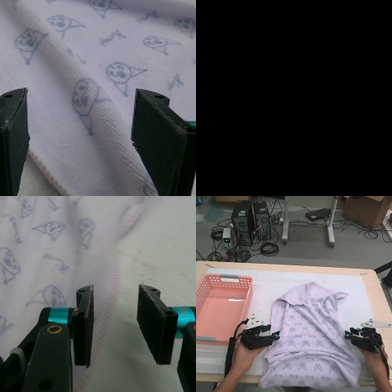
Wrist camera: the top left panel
depth of the towel located at [134, 45]: 20.0 cm
deeper of the point at [121, 37] and the point at [195, 158]: the point at [121, 37]
depth to the point at [32, 104]: 12.8 cm
depth at the point at [40, 69]: 14.8 cm
Euclidean distance the point at [65, 131] to the towel located at [134, 45]: 10.8 cm
lens-to-point at [90, 142] distance: 11.8 cm
camera depth of the point at [11, 74]: 14.0 cm
viewer distance to the point at [65, 131]: 11.9 cm
